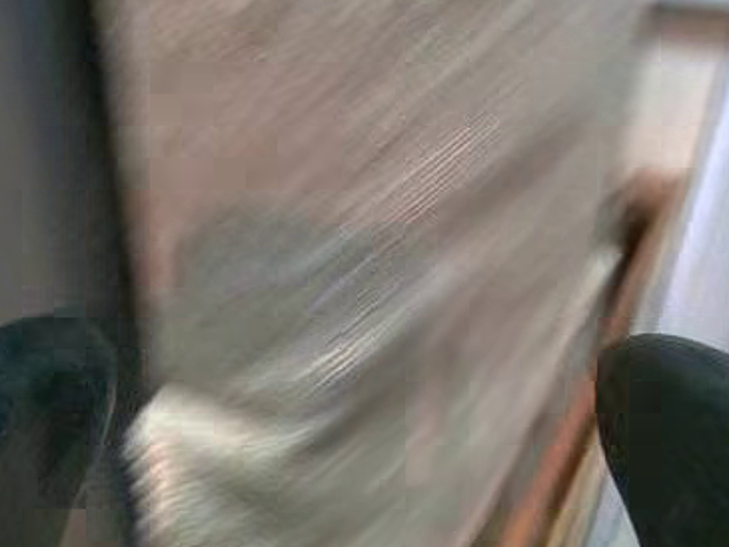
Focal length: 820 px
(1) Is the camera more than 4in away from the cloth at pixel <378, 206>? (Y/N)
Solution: Y
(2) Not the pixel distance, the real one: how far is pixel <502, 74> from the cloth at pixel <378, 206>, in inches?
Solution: 2.3in
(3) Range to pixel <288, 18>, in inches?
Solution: 4.5in
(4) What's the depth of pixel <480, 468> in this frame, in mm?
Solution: 272mm
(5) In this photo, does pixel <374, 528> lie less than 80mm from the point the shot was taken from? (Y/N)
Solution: N
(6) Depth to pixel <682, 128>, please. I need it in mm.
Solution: 621mm
